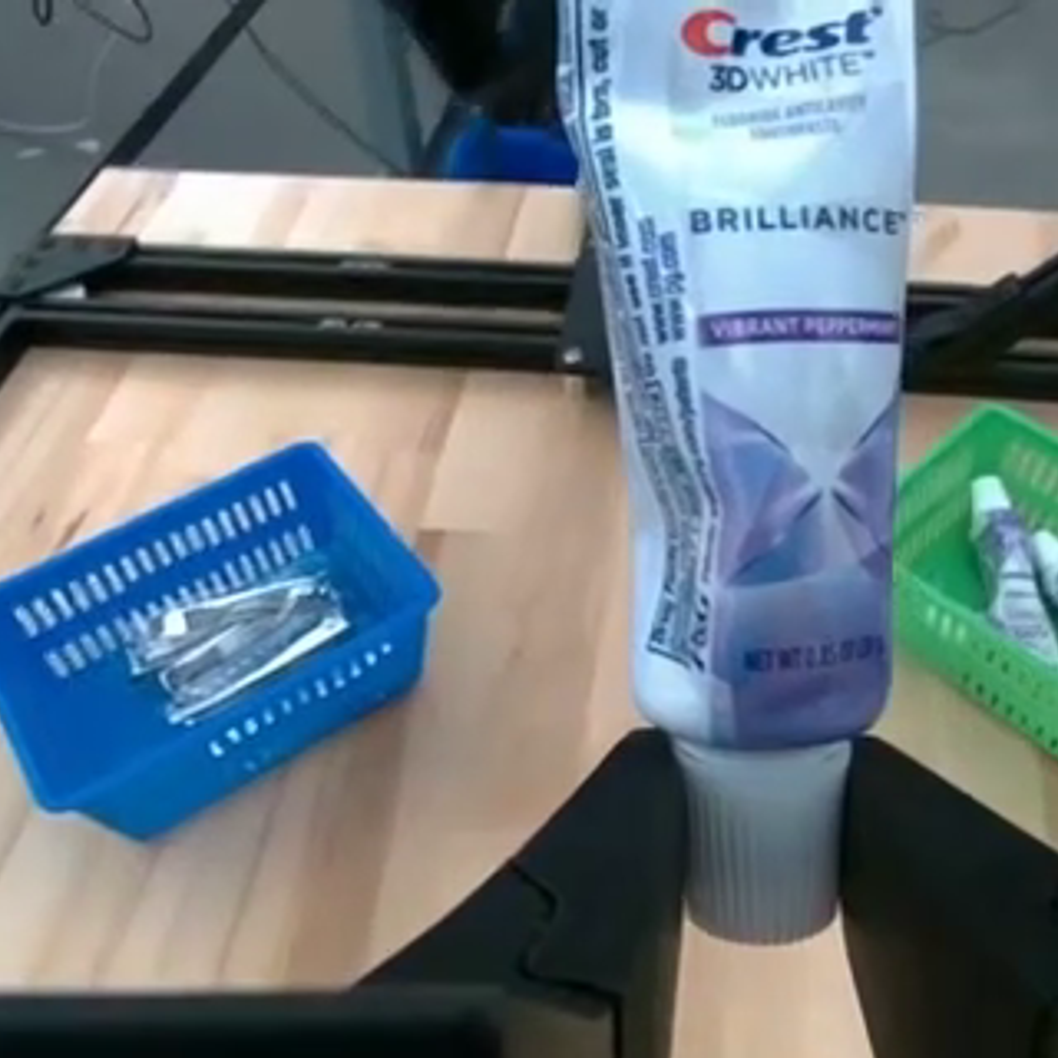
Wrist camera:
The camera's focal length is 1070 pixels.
Query: If I'm looking through this camera, how far away is the white cap at column 762, row 795? Answer in centimetres. Round it. Write numbers in words.
Result: Ten centimetres
Query: is the blue basket at column 137, row 772 thinner than 30 centimetres across
Result: Yes
Query: If you measured from the camera, would the blue basket at column 137, row 772 or the toothpaste tube at column 738, row 110 be closer?
Result: The toothpaste tube
